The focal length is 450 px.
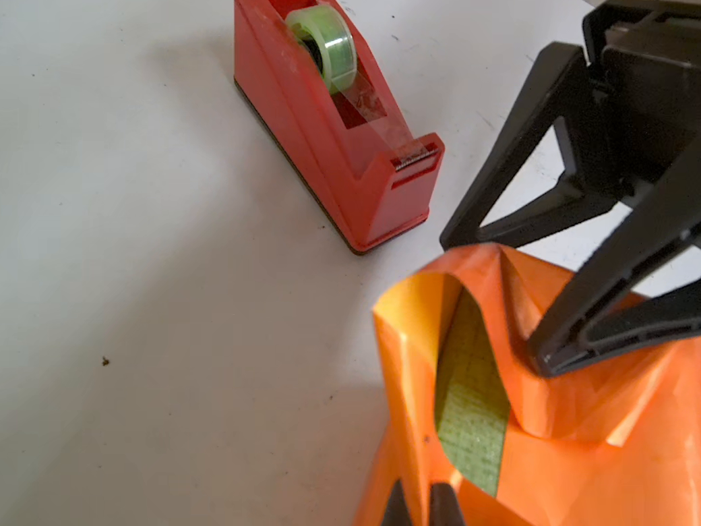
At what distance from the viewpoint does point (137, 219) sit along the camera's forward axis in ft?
0.88

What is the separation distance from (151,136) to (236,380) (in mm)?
153

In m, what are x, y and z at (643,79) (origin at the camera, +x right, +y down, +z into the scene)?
(0.090, -0.053, 0.125)

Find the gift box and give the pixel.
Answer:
(470, 402)

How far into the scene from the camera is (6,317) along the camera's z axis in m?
0.23

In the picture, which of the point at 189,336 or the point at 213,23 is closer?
the point at 189,336

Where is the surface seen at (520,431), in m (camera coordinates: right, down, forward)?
(0.049, 0.045, 0.124)

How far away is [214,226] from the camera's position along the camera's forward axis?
27.3cm

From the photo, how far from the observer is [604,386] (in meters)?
0.13

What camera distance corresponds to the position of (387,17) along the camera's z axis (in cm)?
40.5

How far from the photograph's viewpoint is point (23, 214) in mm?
259

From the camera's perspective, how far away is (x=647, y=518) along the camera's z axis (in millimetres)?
108

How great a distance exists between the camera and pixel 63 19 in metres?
0.33

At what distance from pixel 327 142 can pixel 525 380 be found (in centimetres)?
17.4

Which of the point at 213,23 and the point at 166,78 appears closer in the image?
the point at 166,78

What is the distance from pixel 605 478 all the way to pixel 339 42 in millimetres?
232

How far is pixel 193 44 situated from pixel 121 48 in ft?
0.14

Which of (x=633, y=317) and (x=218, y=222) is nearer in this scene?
(x=633, y=317)
